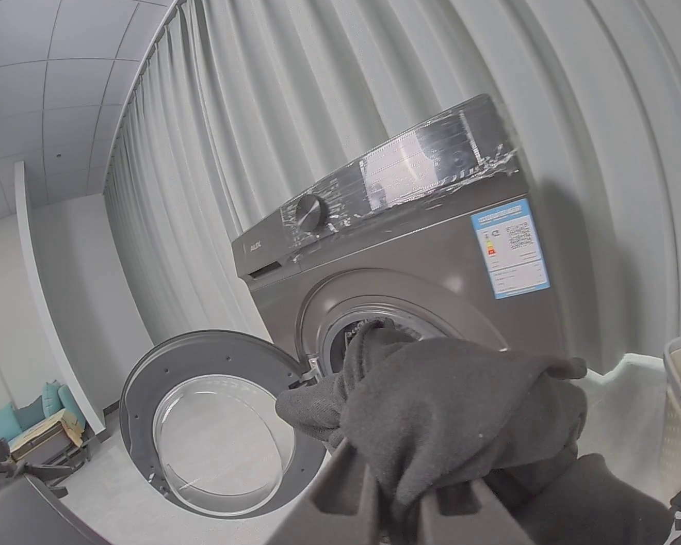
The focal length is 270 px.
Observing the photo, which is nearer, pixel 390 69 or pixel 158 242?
pixel 390 69

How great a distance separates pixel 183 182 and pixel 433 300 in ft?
6.24

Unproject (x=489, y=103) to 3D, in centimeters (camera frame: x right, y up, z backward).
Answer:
(15.6, 18.8, -23.4)

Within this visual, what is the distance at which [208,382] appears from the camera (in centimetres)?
49.5

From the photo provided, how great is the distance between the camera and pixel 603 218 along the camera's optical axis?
53.1 cm

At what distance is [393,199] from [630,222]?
0.77m

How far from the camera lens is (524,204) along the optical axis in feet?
0.79

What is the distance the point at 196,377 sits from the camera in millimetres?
489

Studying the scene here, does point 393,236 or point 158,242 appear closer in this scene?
point 393,236

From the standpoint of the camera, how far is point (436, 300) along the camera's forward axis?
35.3cm

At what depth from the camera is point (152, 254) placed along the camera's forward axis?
97.09 inches

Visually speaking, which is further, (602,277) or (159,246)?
(159,246)

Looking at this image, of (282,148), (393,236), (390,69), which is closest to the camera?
(393,236)

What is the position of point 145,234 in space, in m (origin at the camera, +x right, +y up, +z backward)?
(-2.005, 0.378, -2.486)

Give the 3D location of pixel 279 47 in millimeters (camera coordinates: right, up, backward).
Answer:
(-298, 944, -945)

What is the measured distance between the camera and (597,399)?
1.860ft

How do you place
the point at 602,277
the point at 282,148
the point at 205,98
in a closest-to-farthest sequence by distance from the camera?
the point at 602,277 → the point at 282,148 → the point at 205,98

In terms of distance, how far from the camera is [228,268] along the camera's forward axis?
154.2cm

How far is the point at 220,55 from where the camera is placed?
1.18 meters

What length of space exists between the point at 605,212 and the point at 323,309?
820mm

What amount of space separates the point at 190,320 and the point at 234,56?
6.534 ft

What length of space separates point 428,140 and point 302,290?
33.6 cm

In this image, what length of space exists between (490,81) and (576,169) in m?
0.35
